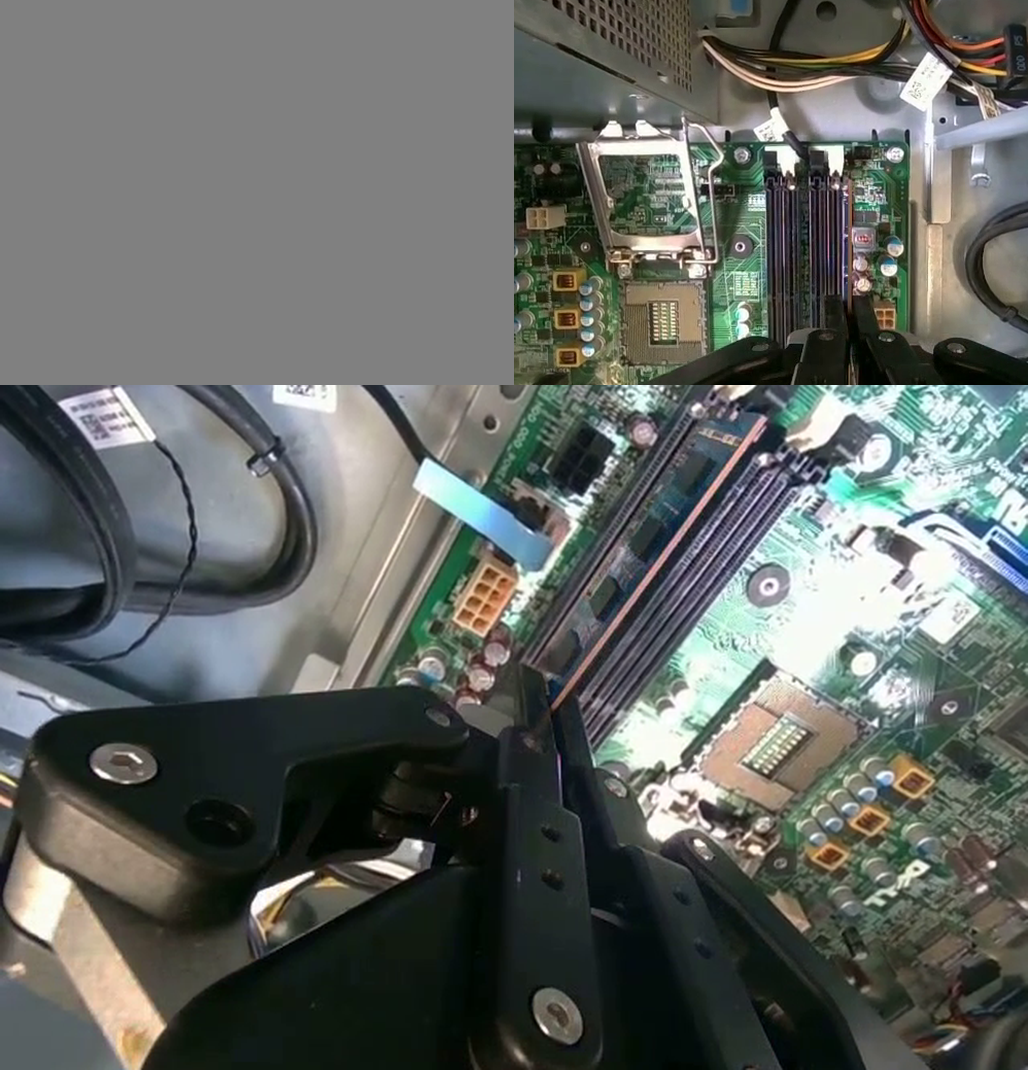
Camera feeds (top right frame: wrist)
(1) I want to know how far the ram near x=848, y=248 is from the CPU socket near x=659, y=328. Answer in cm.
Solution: approx. 9.9 cm
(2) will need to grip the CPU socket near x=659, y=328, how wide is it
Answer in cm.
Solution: approx. 3.9 cm
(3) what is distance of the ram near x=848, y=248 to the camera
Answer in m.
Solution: approx. 0.188 m
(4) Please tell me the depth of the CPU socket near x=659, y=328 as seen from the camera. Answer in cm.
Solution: approx. 19.5 cm
